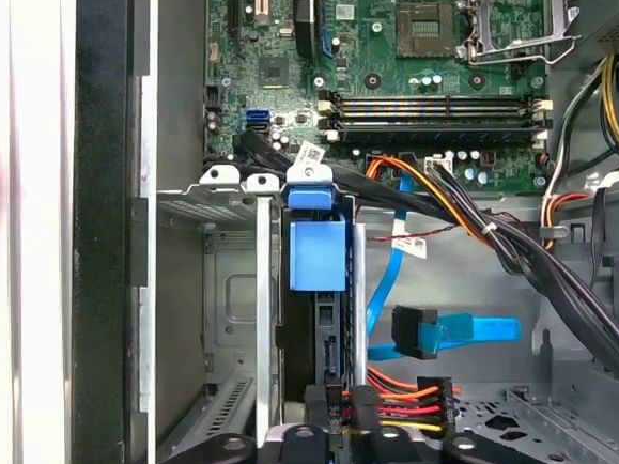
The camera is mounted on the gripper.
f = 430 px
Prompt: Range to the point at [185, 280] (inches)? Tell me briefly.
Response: The point at [185, 280] lies at roughly 10.5 in from the camera.

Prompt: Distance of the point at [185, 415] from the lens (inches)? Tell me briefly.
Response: The point at [185, 415] is at a depth of 9.7 in.

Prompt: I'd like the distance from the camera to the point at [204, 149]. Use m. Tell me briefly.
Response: Looking through the camera, the point at [204, 149] is about 0.300 m away.

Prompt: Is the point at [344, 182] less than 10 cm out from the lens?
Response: No

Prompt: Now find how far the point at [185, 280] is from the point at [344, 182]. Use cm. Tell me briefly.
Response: Taking depth into account, the point at [344, 182] and the point at [185, 280] are 11.7 cm apart.

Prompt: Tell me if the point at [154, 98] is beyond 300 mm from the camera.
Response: No

